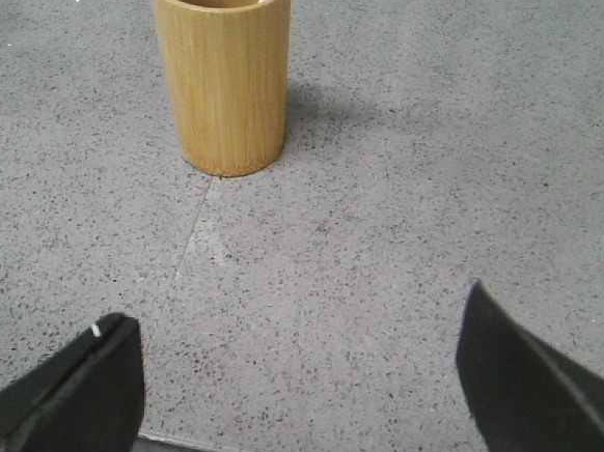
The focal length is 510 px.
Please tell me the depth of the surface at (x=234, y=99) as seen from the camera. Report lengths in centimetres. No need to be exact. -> I'd say 31 cm.
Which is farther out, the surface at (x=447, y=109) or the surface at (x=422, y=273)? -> The farther one is the surface at (x=447, y=109).
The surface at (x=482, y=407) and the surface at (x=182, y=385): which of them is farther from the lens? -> the surface at (x=182, y=385)
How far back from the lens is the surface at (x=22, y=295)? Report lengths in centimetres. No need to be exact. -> It's about 30 cm away.
